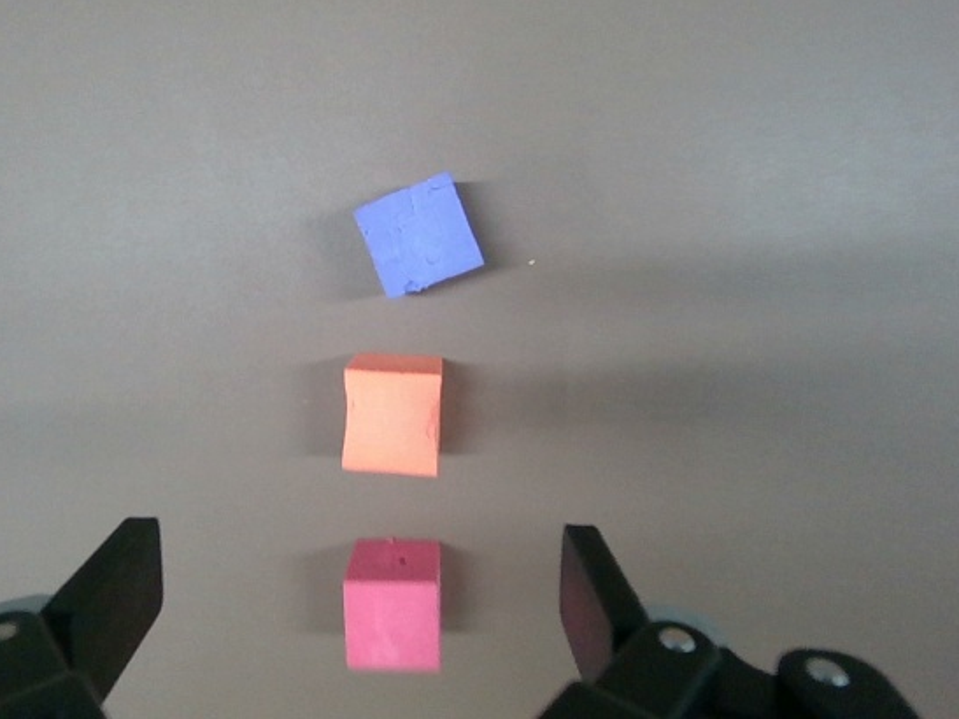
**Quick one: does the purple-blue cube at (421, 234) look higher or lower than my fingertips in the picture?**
The purple-blue cube at (421, 234) is higher in the picture.

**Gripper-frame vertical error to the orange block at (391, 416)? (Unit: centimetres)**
The up/down offset of the orange block at (391, 416) from the tool axis, in the gripper's own frame, is 2.6 cm down.

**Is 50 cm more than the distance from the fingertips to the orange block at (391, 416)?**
Yes

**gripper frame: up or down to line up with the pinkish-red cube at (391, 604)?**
In gripper coordinates, the vertical direction toward the pinkish-red cube at (391, 604) is down.

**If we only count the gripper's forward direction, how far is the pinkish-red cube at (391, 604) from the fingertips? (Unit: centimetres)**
24.8 cm more.

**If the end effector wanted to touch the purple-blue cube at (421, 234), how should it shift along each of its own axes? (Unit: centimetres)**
The gripper should go 1.9 cm to the right, 8.3 cm up and 24.3 cm forward.

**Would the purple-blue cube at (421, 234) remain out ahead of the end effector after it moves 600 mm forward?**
No

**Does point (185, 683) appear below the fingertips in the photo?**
Yes.

